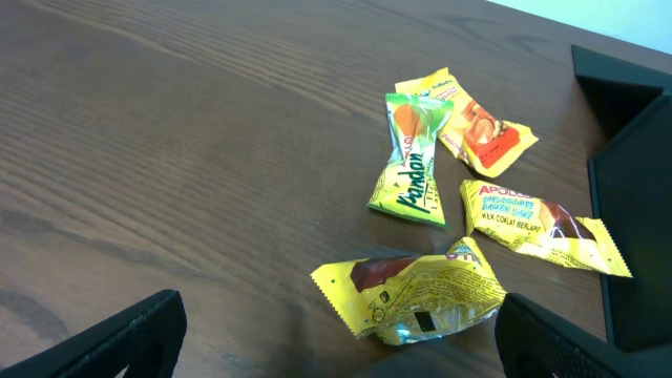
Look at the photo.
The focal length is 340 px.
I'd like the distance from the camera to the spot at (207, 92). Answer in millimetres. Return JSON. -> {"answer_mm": 306}
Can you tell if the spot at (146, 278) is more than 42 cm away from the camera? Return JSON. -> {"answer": false}
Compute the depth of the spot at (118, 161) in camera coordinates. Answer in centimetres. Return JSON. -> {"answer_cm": 25.0}
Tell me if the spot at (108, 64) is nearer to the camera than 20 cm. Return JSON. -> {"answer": false}
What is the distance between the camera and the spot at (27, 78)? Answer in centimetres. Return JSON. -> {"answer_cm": 28.8}
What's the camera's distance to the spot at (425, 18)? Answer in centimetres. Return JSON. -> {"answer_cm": 45.0}
